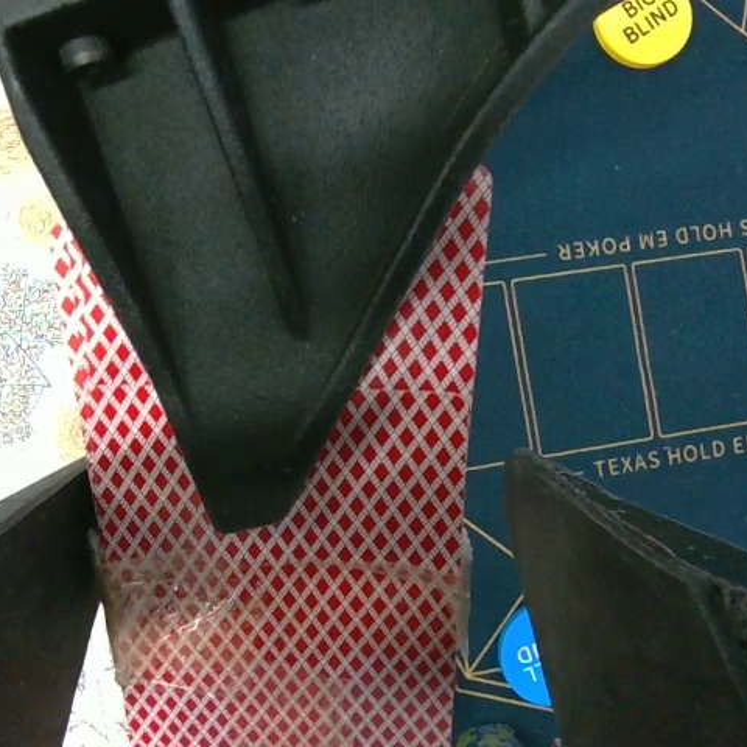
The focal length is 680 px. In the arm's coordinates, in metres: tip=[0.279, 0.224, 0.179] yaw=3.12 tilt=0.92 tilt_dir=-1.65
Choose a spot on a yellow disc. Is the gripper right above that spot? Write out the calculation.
Yellow disc: pixel (648, 42)
Spot straight below the gripper: (309, 463)
Offset right in the image ≈ 0.183 m
Offset up in the image ≈ 0.196 m
Image right, in the arm's axes = (cos(yaw), sin(yaw)) = (cos(3.12), sin(3.12)) = (-1.000, 0.022)
Image up, in the arm's axes = (-sin(yaw), cos(yaw)) = (-0.022, -1.000)
Move = offset right × image right + offset up × image up = 0.183 × (-1.000, 0.022) + 0.196 × (-0.022, -1.000) = (-0.187, -0.192) m
Target = tip + move = (0.279, 0.224) + (-0.187, -0.192) = (0.092, 0.032) m
Distance to move = √((-0.187)² + (-0.192)²) = 0.268 m
Lined up (within 0.02 m)? 0.268 ≥ 0.02, so no
